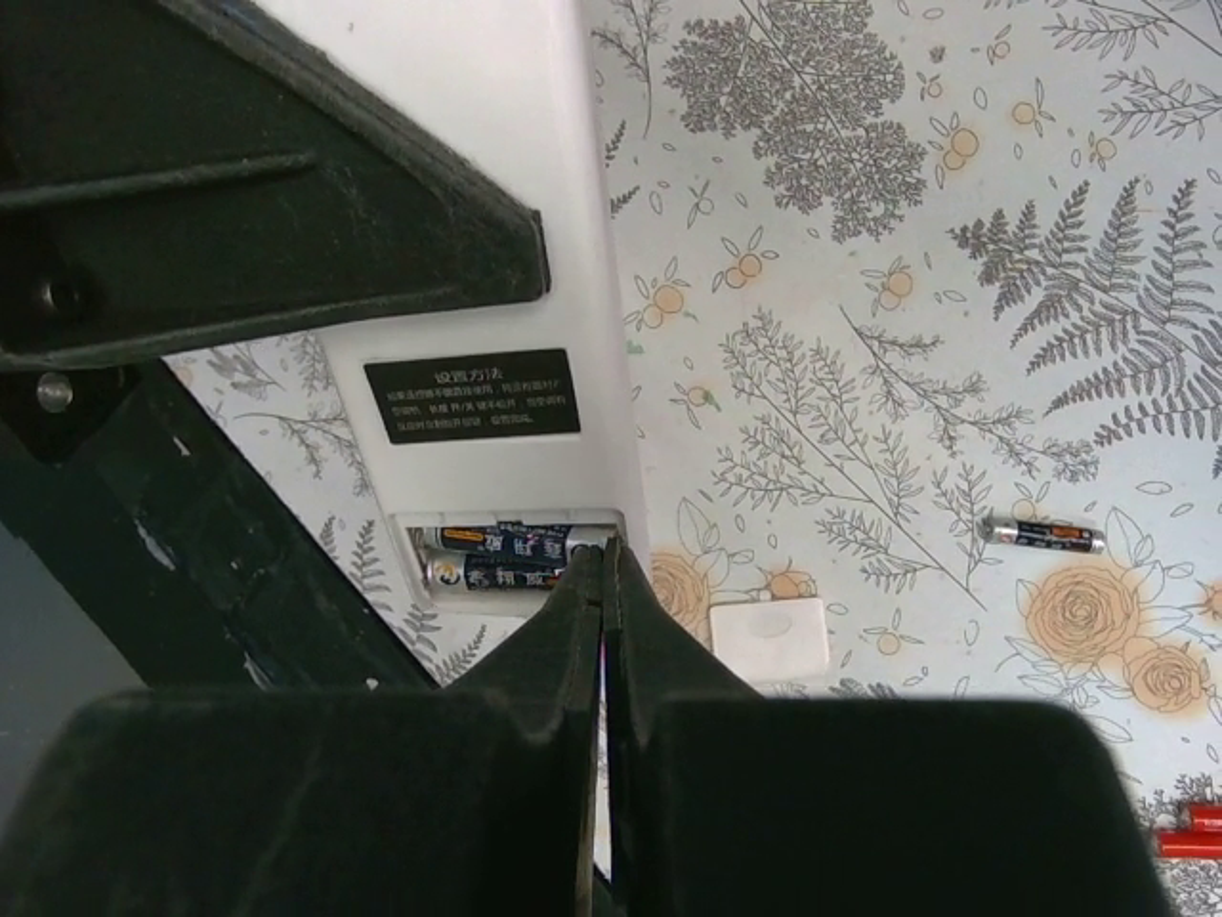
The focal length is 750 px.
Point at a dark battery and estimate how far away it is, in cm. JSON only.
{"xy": [516, 543], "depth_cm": 15.2}
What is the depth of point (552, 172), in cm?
10.9
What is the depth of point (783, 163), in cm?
30.8
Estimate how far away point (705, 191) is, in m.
0.31
